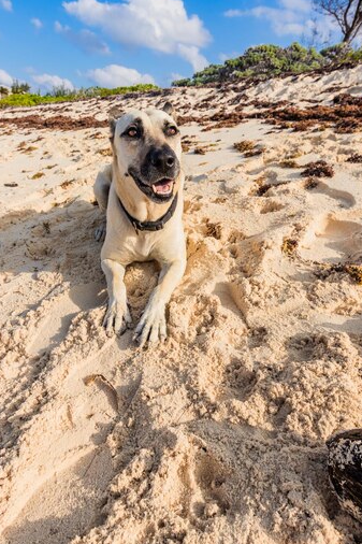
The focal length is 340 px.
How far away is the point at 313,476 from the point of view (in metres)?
1.48

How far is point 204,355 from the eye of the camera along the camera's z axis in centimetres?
222

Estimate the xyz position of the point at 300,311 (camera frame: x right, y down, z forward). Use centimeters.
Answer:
(86, 28, 248)

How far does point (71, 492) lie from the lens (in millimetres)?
1654

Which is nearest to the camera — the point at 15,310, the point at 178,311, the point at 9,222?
the point at 178,311

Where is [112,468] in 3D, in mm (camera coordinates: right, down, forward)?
(-341, 973, 1709)

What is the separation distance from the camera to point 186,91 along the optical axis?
17.4m

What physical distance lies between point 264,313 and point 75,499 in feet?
5.32

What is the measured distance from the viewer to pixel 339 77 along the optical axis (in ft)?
40.4

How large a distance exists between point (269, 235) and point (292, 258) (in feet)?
1.11

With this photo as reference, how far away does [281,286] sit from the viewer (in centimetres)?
273

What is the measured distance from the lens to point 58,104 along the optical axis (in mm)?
23772

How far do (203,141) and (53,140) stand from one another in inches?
233

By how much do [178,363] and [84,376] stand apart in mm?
635

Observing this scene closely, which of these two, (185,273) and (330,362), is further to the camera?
(185,273)

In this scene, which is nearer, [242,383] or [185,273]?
[242,383]

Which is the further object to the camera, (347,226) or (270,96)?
(270,96)

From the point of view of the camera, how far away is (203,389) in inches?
78.2

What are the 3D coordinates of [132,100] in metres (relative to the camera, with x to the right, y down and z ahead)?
(-2.80, -9.93, 19.67)

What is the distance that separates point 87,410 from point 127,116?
8.31 ft

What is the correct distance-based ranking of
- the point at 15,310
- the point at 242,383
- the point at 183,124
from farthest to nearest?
the point at 183,124 → the point at 15,310 → the point at 242,383

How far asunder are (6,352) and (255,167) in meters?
4.55

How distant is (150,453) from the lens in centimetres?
167
